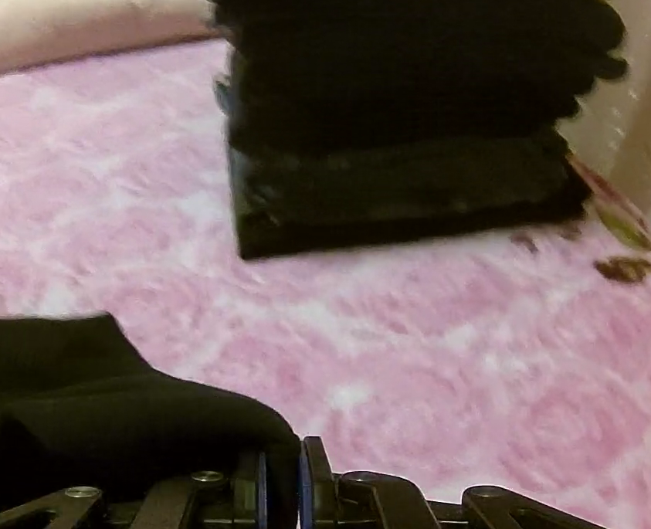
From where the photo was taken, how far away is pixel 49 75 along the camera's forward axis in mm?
727

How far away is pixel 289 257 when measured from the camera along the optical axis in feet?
1.51

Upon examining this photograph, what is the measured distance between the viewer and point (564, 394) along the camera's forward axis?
14.12 inches

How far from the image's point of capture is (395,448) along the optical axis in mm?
328

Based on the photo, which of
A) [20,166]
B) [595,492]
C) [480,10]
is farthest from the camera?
[20,166]

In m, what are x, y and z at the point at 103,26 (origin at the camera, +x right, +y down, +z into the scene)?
(-0.336, -0.375, 0.791)

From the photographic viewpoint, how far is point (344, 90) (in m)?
0.43

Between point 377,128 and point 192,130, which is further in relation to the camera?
point 192,130

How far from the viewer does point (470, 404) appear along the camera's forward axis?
35.3cm

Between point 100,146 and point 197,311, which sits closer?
point 197,311

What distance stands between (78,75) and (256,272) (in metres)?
0.49

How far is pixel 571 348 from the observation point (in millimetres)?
391

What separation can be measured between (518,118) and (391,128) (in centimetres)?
11.3

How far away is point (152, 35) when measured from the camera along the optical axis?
82.2 centimetres

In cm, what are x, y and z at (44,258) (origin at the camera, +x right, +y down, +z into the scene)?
(-23.6, -0.9, 44.5)

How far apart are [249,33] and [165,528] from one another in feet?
1.24

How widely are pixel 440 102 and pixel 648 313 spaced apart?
242 millimetres

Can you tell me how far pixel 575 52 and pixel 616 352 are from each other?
0.793 ft

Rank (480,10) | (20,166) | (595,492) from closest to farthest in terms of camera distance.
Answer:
(595,492)
(480,10)
(20,166)

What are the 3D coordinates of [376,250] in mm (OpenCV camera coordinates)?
(42, -12, 471)

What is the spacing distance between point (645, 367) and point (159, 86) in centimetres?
63.1

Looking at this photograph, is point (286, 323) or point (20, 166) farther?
point (20, 166)

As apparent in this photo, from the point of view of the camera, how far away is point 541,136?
47.8 cm
